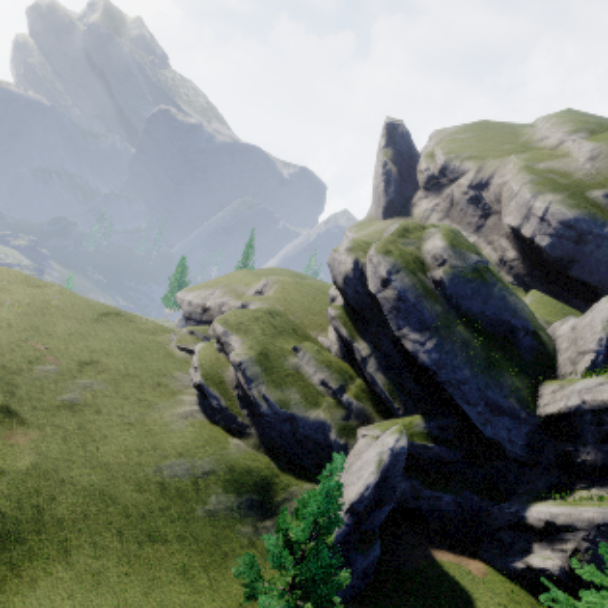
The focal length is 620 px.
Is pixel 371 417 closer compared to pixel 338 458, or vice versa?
pixel 338 458

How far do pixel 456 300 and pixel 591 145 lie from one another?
118ft

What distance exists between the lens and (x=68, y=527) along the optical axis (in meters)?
28.2

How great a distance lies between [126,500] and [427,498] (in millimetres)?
16375

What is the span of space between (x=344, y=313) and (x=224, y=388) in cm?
961

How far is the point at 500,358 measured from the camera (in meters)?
34.8

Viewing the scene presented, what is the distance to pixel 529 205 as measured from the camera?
58172 mm

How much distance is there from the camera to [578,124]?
70471 mm

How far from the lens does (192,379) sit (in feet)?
135

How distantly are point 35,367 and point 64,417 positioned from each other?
5599mm

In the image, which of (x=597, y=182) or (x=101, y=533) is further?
(x=597, y=182)

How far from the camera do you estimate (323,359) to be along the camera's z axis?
4039 cm

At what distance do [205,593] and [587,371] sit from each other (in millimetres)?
22733

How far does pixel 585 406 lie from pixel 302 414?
49.9ft

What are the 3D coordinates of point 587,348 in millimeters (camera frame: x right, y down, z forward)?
(14888, 2659, 34479)

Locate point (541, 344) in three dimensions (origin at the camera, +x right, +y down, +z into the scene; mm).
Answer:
(13555, 2655, 37337)

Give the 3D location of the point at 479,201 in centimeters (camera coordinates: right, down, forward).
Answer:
(1714, -953, 6614)

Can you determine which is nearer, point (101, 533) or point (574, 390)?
point (101, 533)

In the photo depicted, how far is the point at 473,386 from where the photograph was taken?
33473 millimetres

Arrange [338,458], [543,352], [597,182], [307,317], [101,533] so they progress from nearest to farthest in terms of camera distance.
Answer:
[338,458] → [101,533] → [543,352] → [307,317] → [597,182]

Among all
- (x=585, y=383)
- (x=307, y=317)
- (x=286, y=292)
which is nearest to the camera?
(x=585, y=383)

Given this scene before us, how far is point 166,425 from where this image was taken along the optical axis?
37258 millimetres

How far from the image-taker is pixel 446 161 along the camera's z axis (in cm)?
7133
